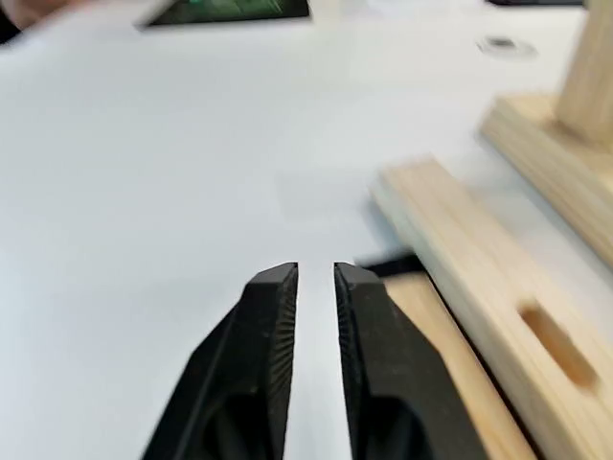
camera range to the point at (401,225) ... 0.14 m
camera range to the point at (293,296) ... 0.08 m
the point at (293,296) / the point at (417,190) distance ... 0.10 m
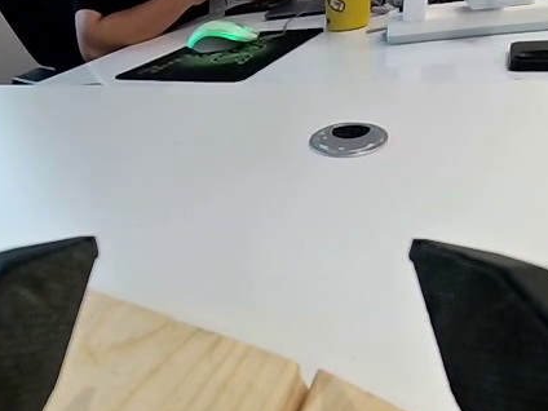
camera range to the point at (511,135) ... 0.29 m
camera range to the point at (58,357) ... 0.07 m
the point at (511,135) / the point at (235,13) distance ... 0.87 m
